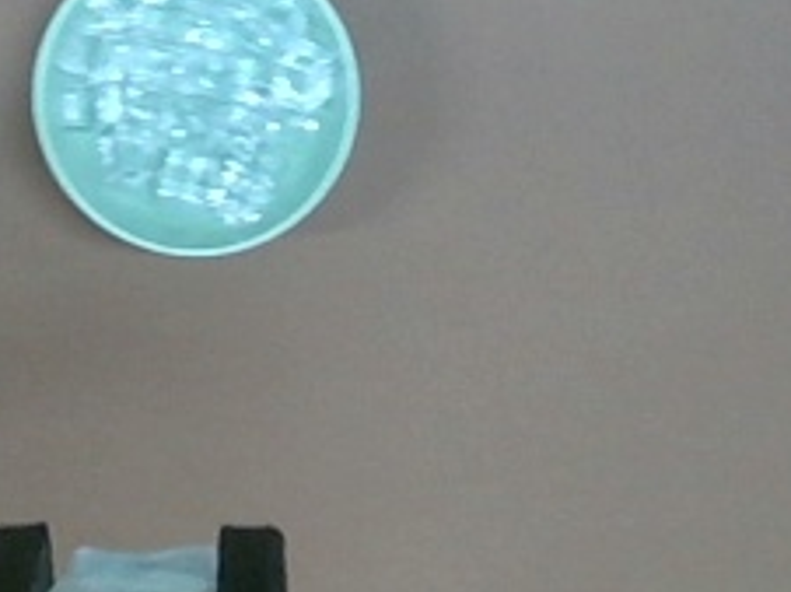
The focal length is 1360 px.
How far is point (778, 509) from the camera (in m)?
0.640
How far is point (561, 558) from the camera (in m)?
0.644
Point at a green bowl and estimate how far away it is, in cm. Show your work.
Pixel: (194, 64)
Endpoints: (33, 96), (358, 96)
Size in pixels = 358 - 33 = 325 px
Actual size ≈ 13.6 cm
Depth = focal length · actual size / size in pixels = 1360 · 13.6 / 325 = 56.9 cm
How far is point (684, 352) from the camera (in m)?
0.630
